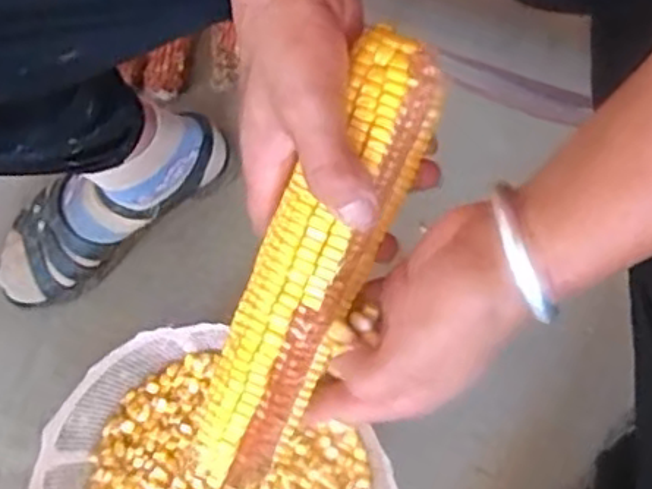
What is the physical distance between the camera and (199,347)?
0.694m

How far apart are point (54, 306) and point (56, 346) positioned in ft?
0.118

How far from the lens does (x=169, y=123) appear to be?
655 mm

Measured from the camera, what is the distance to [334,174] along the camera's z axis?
323mm

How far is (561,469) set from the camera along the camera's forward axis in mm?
696

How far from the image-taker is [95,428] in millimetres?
693

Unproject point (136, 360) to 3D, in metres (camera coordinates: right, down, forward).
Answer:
(-0.153, 0.094, 0.676)

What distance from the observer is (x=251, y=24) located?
1.092 feet

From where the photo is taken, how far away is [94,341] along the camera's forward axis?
752 millimetres

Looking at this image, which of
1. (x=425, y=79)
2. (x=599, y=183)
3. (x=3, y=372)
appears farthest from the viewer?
(x=3, y=372)

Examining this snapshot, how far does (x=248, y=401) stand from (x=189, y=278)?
1.342 ft

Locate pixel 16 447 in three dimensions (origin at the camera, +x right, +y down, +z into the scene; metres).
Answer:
(-0.270, 0.177, 0.738)

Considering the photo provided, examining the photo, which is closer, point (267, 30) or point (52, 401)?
point (267, 30)

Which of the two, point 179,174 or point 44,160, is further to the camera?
point 179,174

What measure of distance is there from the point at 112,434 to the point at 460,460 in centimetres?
30.1

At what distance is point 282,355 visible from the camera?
0.369 metres

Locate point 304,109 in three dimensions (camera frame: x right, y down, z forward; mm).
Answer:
(-9, -54, 322)

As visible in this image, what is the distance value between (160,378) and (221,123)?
0.238 meters

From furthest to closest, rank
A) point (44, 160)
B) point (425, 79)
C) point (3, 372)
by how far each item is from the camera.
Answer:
point (3, 372) > point (44, 160) > point (425, 79)

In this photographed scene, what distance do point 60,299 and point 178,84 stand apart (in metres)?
0.223

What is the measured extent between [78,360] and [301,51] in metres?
0.511

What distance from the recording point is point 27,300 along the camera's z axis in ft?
2.433
